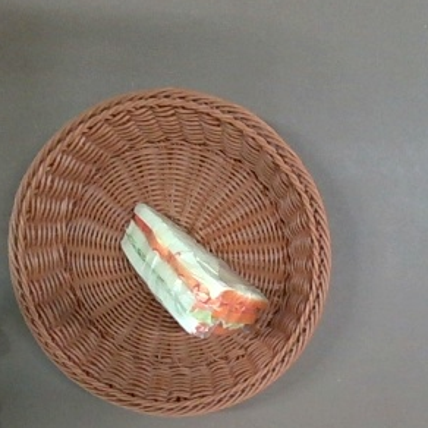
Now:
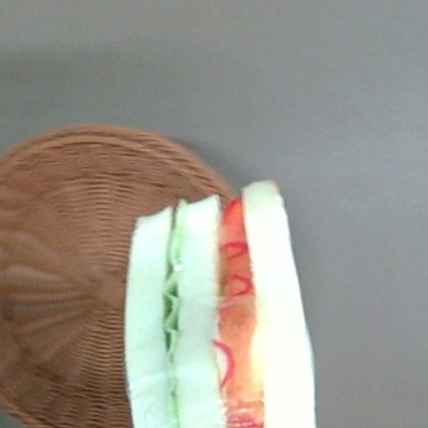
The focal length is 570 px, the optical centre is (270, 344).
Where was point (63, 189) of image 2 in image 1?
[143, 151]
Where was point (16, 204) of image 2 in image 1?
[96, 158]
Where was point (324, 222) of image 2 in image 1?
[388, 218]
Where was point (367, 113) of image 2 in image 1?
out of view
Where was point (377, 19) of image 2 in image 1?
out of view
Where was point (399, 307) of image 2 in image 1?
out of view
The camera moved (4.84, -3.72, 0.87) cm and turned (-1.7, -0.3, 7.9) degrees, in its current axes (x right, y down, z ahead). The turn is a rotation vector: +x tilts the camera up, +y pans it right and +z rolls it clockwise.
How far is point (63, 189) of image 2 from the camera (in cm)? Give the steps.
Match in image 1: (143, 151)
Lens distortion: small
Corrected for the turn = (143, 151) rotated by (1.7, 0.3, -7.9) degrees = (118, 152)
Disparity in x = 118 - 63 = 55 px
Pixels from centre = 118 - 270 = -152 px
Depth = (focal length * move right - pixels from centre * move ahead) / disparity = (570 * 4.84 - (-152) * 0.87) / 55 = (2758.8 - (-132.24)) / 55 = 2891.04 / 55 = 52.6 cm
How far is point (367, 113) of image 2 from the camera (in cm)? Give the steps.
Match in image 1: out of view, so can't triangulate
Estimated depth ≈ 52.1 cm
